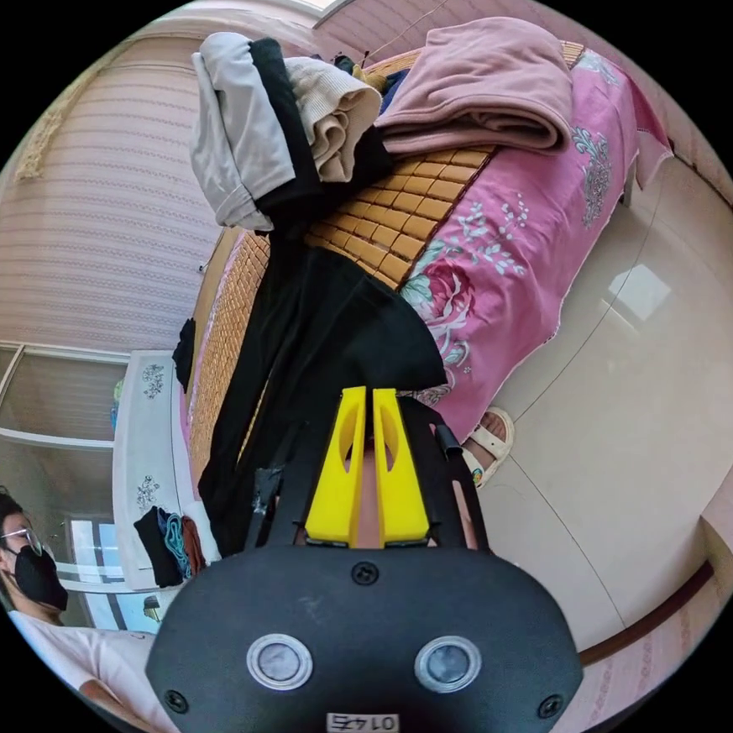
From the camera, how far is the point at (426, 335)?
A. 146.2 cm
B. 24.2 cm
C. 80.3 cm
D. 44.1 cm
B. 24.2 cm
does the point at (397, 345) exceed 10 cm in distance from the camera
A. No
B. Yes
B. Yes
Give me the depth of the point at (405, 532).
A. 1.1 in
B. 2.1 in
B. 2.1 in
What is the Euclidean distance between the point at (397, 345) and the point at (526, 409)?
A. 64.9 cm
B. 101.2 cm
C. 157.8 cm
A. 64.9 cm
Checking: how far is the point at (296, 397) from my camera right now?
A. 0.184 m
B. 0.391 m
B. 0.391 m
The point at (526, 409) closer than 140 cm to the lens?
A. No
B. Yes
B. Yes
